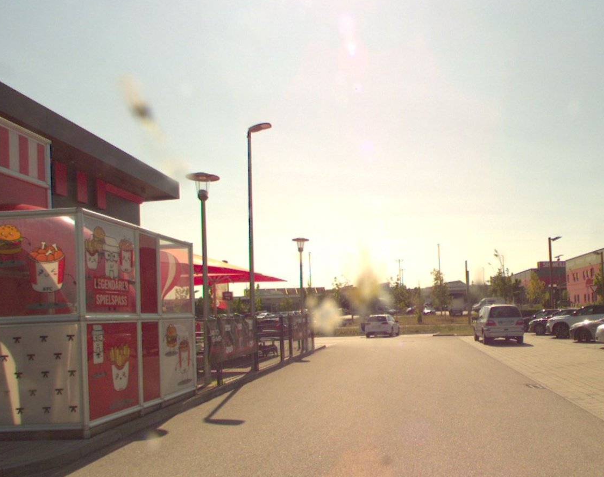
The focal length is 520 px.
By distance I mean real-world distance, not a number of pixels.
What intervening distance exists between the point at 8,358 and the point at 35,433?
886mm

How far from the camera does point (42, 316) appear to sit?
7606 millimetres

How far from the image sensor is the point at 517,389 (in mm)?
8976

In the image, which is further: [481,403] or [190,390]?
[190,390]

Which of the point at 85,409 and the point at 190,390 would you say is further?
the point at 190,390

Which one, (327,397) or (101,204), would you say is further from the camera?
(101,204)

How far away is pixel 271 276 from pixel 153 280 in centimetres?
1088

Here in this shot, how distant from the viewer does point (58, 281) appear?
21.2 feet

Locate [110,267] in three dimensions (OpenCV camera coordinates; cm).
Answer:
(-229, 38, 695)

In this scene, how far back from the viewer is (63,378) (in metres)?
6.28

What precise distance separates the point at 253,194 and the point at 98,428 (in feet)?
26.1

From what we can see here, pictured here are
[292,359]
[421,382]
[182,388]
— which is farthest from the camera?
[292,359]

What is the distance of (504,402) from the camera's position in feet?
25.4

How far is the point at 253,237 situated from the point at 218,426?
22.8 feet

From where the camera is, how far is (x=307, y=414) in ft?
23.9

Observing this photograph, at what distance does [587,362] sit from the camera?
42.3ft

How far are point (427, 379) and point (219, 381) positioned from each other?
13.9ft

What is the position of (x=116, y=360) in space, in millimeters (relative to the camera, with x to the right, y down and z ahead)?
(-2238, 1519, 6821)

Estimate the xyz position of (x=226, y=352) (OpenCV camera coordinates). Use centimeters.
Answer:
(-141, 221, 1041)

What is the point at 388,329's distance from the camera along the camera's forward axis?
32084 mm

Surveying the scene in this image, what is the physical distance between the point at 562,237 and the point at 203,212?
93.1 feet

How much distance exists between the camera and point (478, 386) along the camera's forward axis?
946 cm

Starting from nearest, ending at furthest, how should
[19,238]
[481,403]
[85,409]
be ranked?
[85,409] < [19,238] < [481,403]
